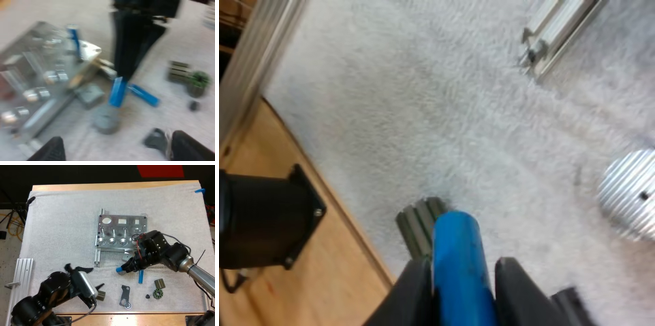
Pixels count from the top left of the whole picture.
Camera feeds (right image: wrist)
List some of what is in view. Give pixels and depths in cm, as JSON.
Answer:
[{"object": "blue cylinder", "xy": [454, 251], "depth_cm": 11.9}]

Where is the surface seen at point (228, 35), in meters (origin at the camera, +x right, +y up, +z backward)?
(-0.672, 0.425, -1.310)

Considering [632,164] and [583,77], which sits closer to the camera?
[632,164]

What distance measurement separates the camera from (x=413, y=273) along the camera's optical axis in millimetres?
98

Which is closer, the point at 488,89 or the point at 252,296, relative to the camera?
the point at 488,89

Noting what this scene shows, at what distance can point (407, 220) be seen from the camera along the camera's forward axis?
1.026ft

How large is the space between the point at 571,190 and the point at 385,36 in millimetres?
237

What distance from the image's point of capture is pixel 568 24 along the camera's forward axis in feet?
0.88

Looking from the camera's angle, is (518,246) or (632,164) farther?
(518,246)

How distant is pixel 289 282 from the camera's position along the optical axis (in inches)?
18.12

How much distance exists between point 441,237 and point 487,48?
0.762 feet

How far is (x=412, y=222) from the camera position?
1.017 feet

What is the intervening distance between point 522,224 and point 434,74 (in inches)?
6.00

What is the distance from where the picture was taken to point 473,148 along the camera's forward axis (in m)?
0.33

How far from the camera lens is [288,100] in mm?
497

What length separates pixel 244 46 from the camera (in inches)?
21.43

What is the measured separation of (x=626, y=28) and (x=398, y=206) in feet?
0.74

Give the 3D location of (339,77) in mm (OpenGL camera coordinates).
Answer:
(-110, 99, -442)
